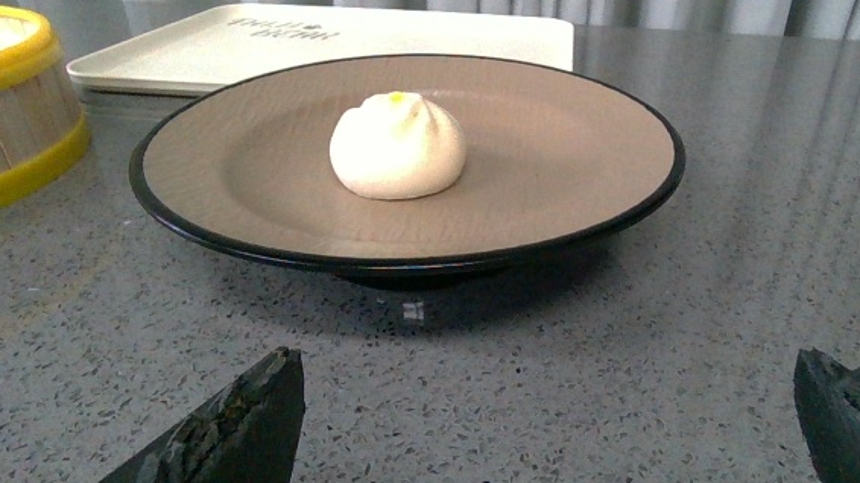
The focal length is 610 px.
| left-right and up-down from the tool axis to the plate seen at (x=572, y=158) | 3.1 cm right / 4.4 cm down. |
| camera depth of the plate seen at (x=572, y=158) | 28.5 cm. |
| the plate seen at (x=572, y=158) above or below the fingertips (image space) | Above. |
